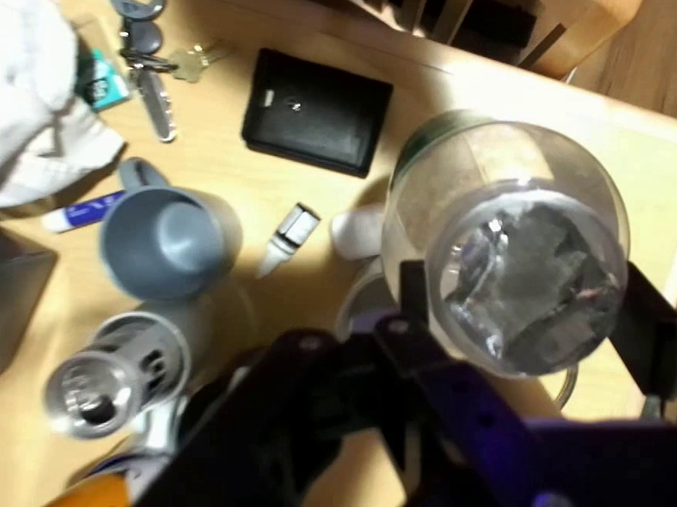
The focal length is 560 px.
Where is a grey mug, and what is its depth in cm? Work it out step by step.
Location: (172, 233)
Edges: (135, 297), (188, 191)
Size in pixels = √((188 − 135)² + (297 − 191)²) = 119 px
True size ≈ 9.3 cm
Distance = focal length × true size / size in pixels = 560 × 9.3 / 119 = 43.8 cm
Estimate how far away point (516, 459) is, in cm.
7.7
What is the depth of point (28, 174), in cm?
39.8
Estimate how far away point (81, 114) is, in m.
0.422
